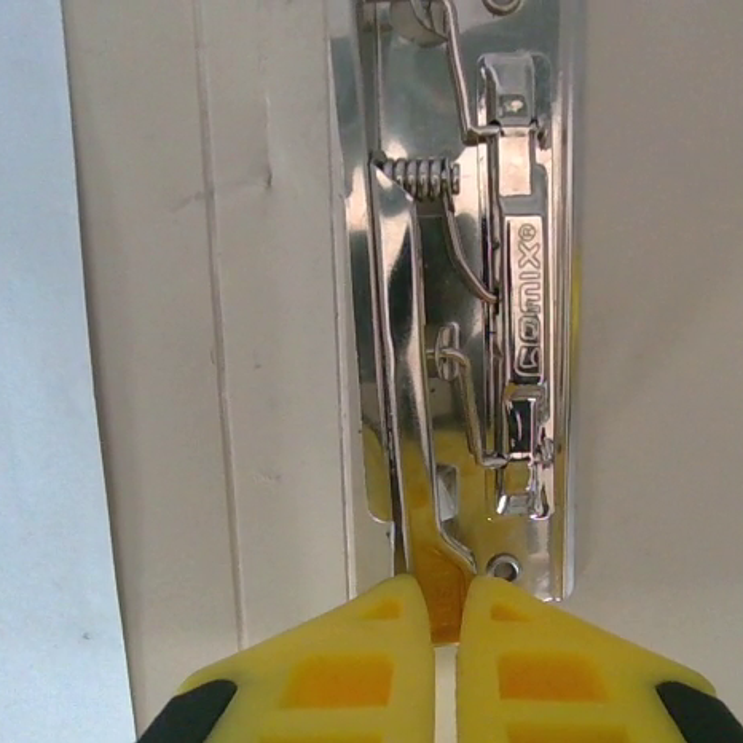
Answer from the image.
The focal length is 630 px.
- Are the gripper and the shiny metal clip seen at (512,319) aligned to within 21 mm? Answer yes or no.
- no
- How far forward must the end effector still travel before its fingertips come level with the shiny metal clip seen at (512,319)? In millimeters, please.
- 15 mm
